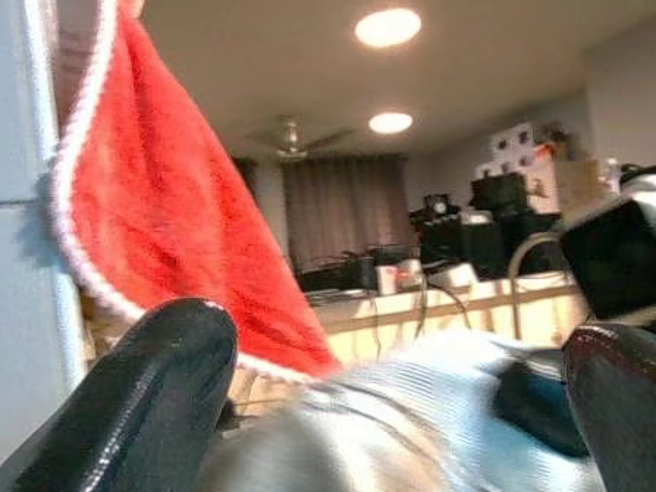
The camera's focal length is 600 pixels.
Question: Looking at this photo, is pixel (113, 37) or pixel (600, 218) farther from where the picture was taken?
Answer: pixel (113, 37)

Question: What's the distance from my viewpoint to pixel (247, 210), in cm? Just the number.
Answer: 42.4

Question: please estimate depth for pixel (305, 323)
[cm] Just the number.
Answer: 40.6

